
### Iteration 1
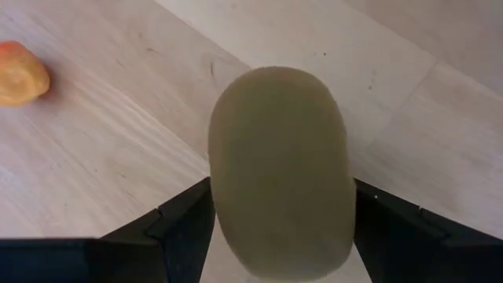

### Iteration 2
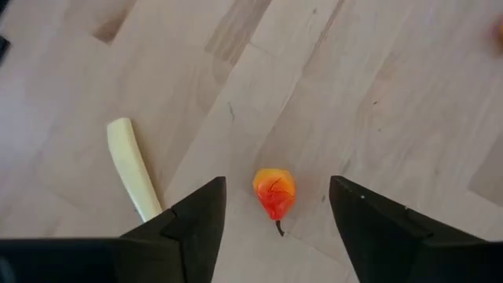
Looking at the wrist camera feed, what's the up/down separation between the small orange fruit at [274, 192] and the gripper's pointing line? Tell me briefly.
Just 1.3in down.


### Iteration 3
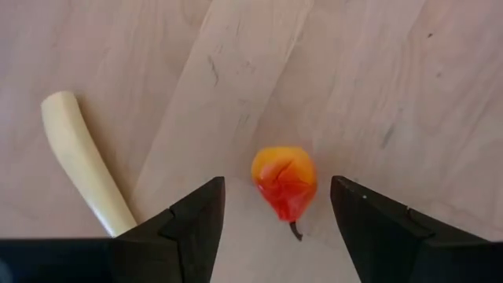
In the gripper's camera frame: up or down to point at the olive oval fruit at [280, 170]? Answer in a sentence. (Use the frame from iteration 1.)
Shift up, then it points at the olive oval fruit at [280, 170].

